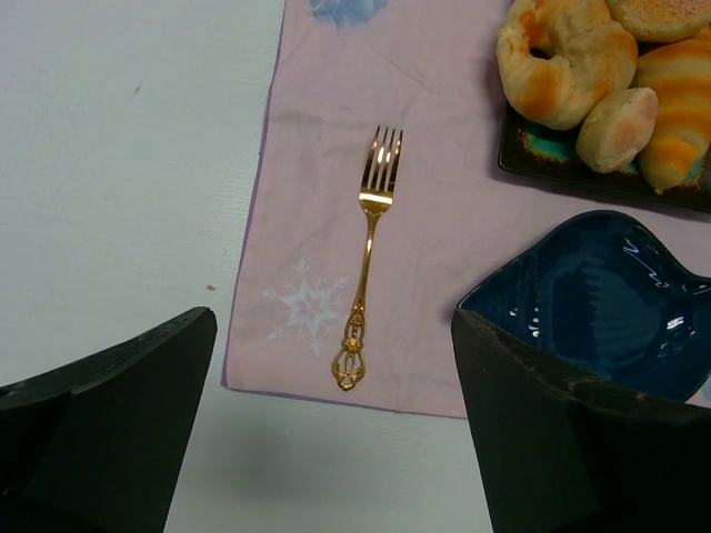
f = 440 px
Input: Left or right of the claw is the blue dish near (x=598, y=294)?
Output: My answer: right.
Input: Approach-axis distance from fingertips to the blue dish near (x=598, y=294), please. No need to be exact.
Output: The blue dish near (x=598, y=294) is 12 cm ahead.
